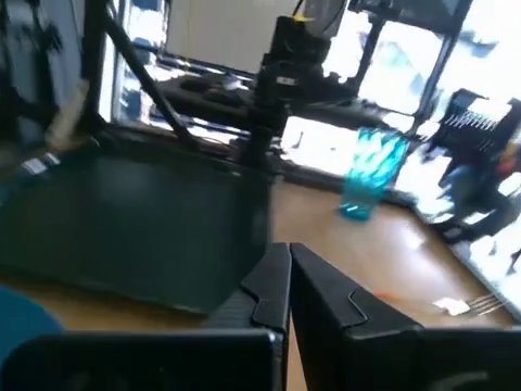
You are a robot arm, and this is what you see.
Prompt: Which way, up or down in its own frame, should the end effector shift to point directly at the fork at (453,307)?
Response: Down.

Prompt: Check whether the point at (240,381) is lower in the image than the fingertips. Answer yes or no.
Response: Yes.

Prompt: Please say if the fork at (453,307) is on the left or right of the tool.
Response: Right.

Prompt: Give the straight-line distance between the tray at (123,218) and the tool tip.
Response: Roughly 39.4 cm.

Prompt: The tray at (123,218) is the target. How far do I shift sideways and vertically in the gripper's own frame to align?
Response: 18.7 cm to the left, 13.2 cm down.

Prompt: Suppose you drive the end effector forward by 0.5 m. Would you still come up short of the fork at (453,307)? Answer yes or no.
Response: No.

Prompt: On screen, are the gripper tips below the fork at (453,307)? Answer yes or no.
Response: No.

